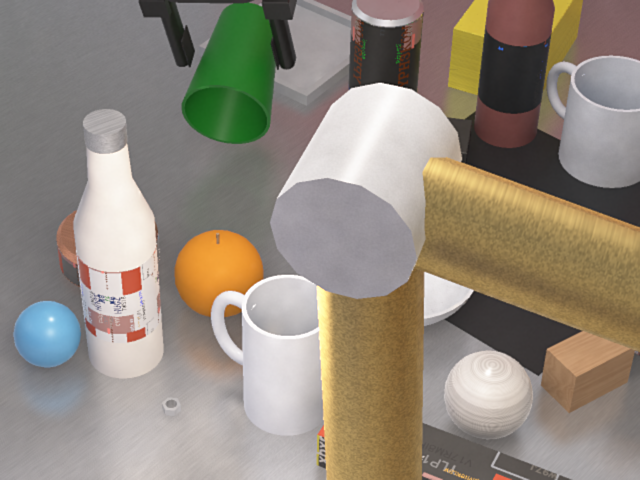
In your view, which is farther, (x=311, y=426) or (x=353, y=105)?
(x=311, y=426)

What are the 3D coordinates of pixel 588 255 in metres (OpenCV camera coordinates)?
(0.112, 0.006, 0.626)

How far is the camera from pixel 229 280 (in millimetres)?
1188

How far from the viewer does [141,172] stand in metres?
1.370

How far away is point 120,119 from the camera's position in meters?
1.050

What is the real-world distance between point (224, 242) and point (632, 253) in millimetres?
610

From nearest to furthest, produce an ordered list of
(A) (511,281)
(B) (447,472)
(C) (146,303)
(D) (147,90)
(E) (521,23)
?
(A) (511,281) → (B) (447,472) → (C) (146,303) → (E) (521,23) → (D) (147,90)

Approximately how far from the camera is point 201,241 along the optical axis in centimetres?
120.4

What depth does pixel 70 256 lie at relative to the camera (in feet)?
4.053

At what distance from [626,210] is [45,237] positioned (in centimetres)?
51.6

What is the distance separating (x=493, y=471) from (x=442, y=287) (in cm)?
22.4

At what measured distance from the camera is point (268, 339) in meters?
1.073

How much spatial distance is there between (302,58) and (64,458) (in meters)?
0.547

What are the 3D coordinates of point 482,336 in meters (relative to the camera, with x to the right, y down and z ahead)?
(0.133, 0.079, 1.221)

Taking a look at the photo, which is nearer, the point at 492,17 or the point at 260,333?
the point at 260,333

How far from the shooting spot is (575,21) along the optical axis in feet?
4.971

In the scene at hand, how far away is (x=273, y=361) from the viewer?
42.77 inches
